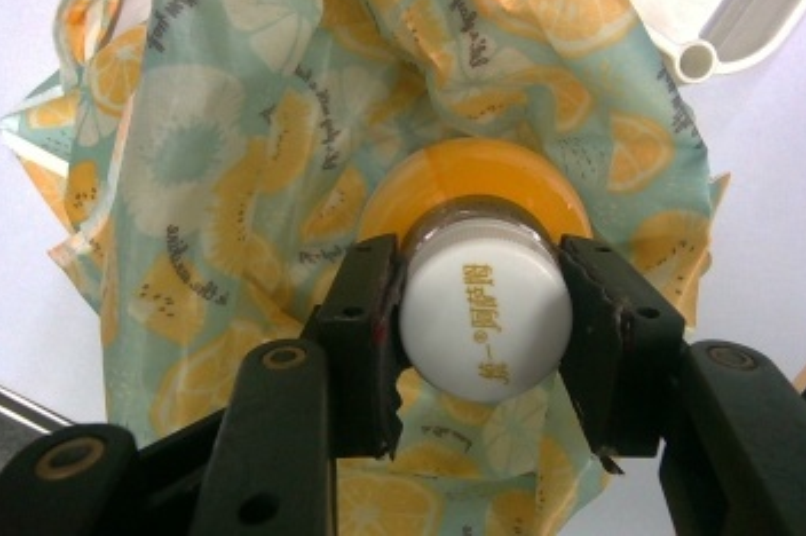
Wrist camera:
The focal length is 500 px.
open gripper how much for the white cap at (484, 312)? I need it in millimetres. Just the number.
31
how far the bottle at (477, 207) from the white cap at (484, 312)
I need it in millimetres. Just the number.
27
